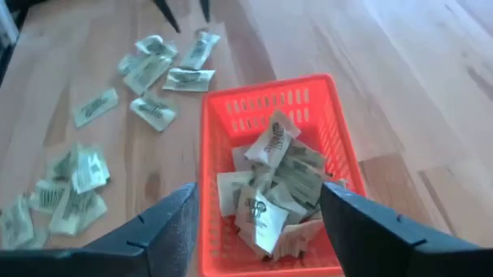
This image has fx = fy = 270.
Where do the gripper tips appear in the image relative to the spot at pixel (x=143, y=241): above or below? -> Above.
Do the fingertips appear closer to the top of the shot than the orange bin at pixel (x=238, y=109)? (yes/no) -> No.
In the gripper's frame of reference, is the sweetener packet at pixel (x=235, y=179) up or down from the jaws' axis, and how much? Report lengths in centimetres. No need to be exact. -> 5 cm down.
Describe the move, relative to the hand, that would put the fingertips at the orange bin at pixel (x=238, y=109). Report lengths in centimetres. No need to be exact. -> 1 cm left, 0 cm up and 15 cm forward.
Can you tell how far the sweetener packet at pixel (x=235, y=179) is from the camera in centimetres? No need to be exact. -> Approximately 22 cm.
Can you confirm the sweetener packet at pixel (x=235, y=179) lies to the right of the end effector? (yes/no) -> No.
